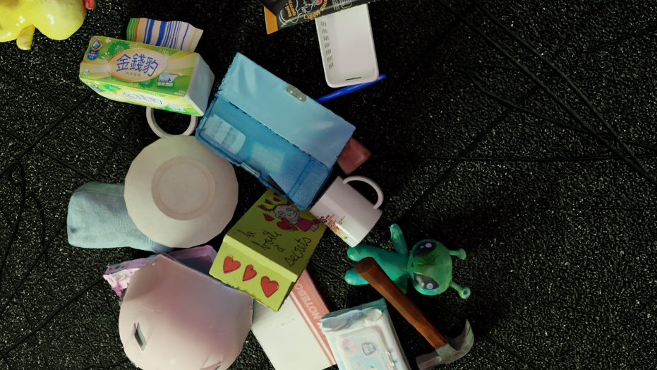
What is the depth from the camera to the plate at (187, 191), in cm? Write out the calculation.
Opposite edges: (124, 191), (238, 191)
True size parallel to the image plane ≈ 18.9 cm
Size in the image = 238 - 124 = 114 px
Focal length ≈ 650 px
Depth = focal length * true size / size in the image = 650 * 18.9 / 114 = 107.8 cm
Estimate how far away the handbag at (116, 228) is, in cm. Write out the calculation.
Opposite edges: (68, 242), (173, 249)
True size parallel to the image plane ≈ 18.1 cm
Size in the image = sqrt((173 - 68)^2 + (249 - 242)^2) = 105 px
Depth = focal length * true size / size in the image = 650 * 18.1 / 105 = 112.0 cm
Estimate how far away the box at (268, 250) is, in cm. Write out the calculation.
Opposite edges: (291, 203), (240, 290)
True size parallel to the image plane ≈ 15.6 cm
Size in the image = sqrt((291 - 240)^2 + (290 - 203)^2) = 101 px
Depth = focal length * true size / size in the image = 650 * 15.6 / 101 = 100.4 cm
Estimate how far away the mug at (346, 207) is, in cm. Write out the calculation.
Opposite edges: (373, 181), (331, 230)
True size parallel to the image plane ≈ 10.3 cm
Size in the image = sqrt((373 - 331)^2 + (230 - 181)^2) = 65 px
Depth = focal length * true size / size in the image = 650 * 10.3 / 65 = 103.0 cm
